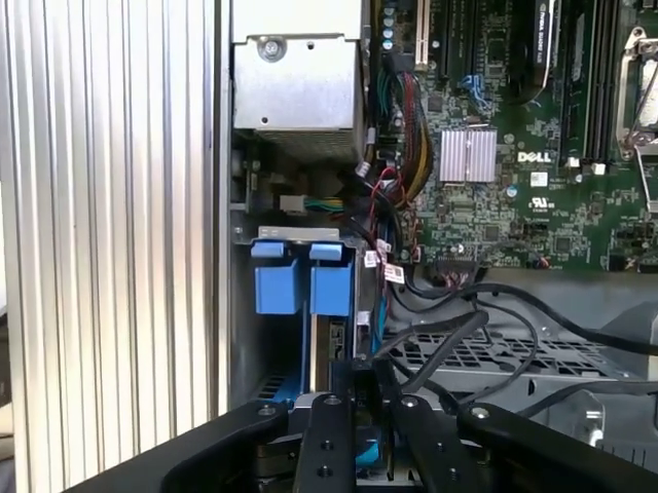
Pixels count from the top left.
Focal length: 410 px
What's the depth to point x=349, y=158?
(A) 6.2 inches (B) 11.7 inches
B
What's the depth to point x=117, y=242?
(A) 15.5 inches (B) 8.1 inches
A
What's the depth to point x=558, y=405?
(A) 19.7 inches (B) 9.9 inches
B
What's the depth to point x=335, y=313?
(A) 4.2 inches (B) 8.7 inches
B
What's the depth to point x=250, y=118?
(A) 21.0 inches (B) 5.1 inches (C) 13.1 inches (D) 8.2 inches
D
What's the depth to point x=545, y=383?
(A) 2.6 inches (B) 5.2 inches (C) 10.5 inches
C
